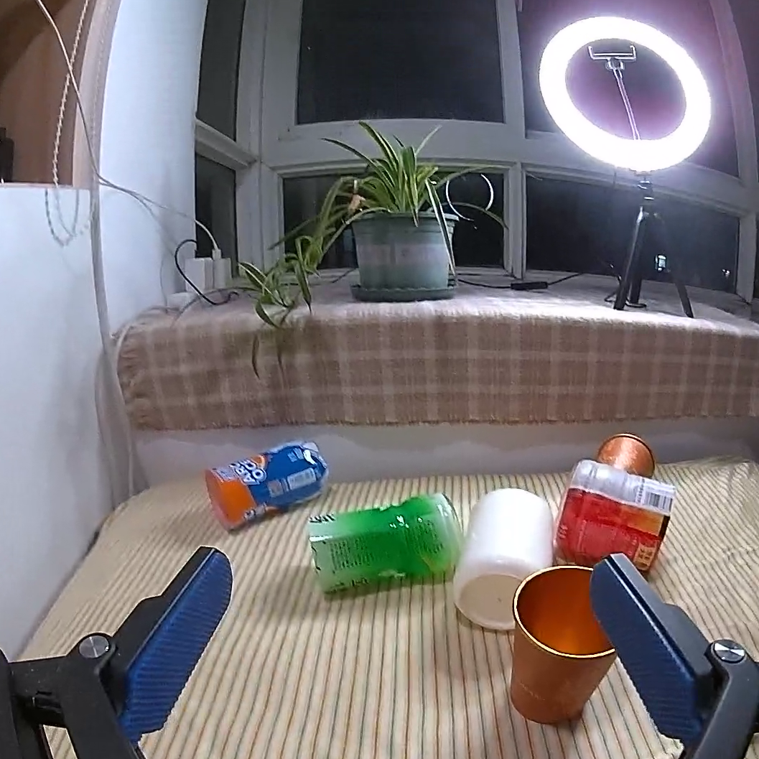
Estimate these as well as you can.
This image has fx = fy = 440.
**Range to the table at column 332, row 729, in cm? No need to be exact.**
22 cm

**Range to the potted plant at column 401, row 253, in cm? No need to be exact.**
53 cm

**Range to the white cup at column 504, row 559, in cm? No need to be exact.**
28 cm

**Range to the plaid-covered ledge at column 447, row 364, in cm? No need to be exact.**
49 cm

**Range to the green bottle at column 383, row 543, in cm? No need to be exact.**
33 cm

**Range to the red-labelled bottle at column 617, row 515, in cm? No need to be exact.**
33 cm

